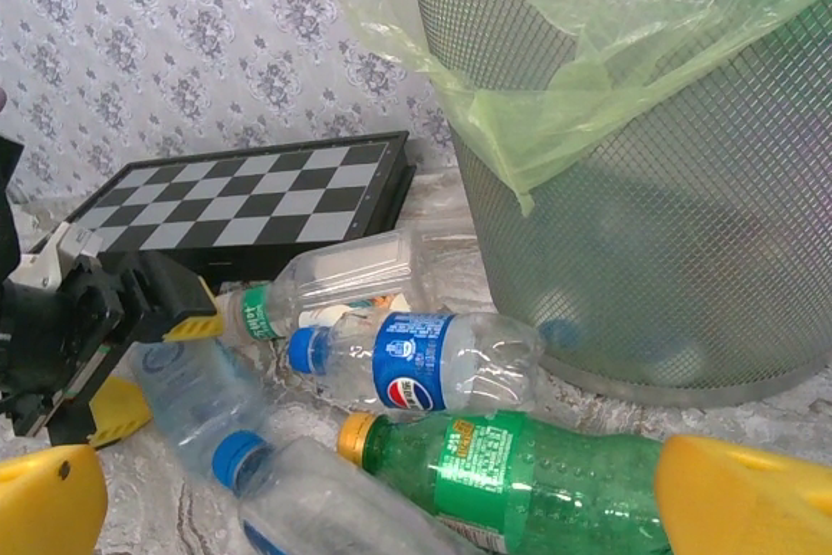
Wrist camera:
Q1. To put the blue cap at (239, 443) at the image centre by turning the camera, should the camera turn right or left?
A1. Left.

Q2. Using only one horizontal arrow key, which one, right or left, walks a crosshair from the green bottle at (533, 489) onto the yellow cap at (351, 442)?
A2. Left.

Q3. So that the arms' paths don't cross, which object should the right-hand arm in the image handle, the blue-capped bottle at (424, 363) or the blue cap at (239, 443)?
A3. The blue-capped bottle.

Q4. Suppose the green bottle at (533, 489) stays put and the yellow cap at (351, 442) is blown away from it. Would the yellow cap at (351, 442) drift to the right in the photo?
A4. No.

